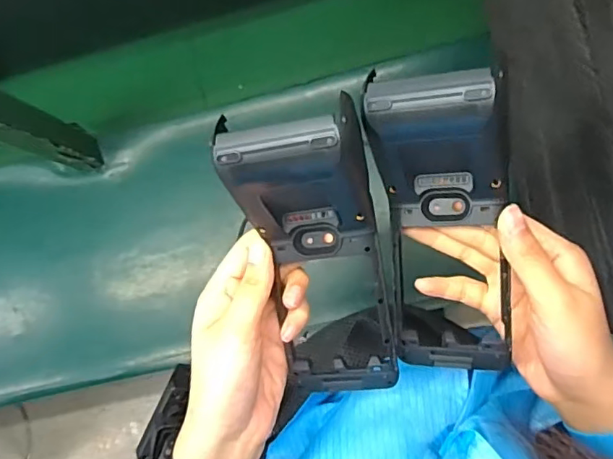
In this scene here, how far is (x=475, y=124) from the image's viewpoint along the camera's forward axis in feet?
0.903

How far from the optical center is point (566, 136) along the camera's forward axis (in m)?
0.531

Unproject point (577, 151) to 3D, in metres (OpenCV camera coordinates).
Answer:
(0.259, -0.074, 0.514)

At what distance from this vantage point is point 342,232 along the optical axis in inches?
12.60

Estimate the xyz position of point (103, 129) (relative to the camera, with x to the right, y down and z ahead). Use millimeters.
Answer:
(-298, -145, 818)

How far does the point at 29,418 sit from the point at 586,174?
1658 millimetres

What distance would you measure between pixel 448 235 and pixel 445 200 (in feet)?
0.079

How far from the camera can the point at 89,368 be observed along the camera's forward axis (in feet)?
2.892

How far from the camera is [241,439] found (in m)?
0.330

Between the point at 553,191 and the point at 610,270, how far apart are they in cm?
12.3

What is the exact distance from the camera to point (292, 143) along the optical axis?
0.271 metres

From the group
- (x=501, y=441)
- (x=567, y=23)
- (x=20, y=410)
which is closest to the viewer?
(x=501, y=441)

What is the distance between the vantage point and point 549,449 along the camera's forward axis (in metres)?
0.302

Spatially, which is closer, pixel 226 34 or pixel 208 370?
pixel 208 370

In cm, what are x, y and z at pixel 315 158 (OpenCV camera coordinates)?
(0.5, -3.5, 27.3)

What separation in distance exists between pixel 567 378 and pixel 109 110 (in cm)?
72.1

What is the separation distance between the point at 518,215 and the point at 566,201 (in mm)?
300

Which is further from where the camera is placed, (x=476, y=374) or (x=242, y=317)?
(x=476, y=374)

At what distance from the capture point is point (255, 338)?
319 mm

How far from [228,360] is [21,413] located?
1.582 m

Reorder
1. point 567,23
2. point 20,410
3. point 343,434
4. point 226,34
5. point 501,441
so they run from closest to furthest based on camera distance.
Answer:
point 501,441 → point 343,434 → point 567,23 → point 226,34 → point 20,410

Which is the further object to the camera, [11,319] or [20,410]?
[20,410]

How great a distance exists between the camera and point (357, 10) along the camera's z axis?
78.8cm
